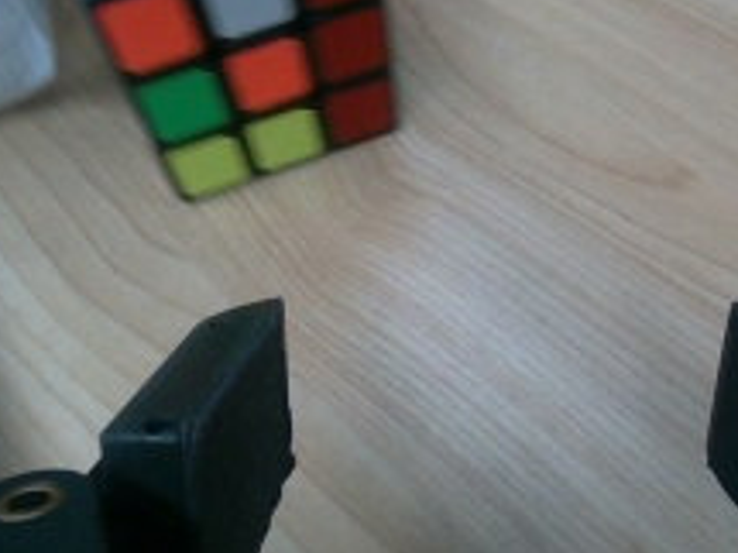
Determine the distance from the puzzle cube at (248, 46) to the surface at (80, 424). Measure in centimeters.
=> 8.4 centimeters
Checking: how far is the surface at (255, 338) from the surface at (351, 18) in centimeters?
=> 10.2 centimeters
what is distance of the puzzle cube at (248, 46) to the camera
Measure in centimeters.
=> 16.1 centimeters
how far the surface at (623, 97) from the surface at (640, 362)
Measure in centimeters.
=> 7.3 centimeters
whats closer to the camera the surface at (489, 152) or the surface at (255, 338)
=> The surface at (255, 338)
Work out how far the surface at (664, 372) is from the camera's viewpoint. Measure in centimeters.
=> 14.0 centimeters
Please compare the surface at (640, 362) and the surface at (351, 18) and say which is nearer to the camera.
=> The surface at (640, 362)
